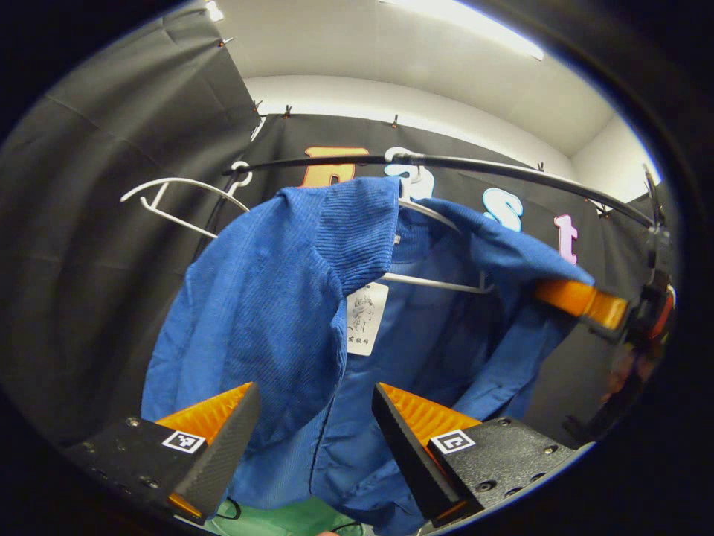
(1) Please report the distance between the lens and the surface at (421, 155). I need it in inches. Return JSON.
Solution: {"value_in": 10.5}
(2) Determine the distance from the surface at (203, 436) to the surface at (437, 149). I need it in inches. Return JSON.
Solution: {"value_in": 43.8}
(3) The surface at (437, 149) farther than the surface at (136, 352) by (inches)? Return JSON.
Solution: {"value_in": 14.7}
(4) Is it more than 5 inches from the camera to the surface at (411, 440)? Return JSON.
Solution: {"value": false}
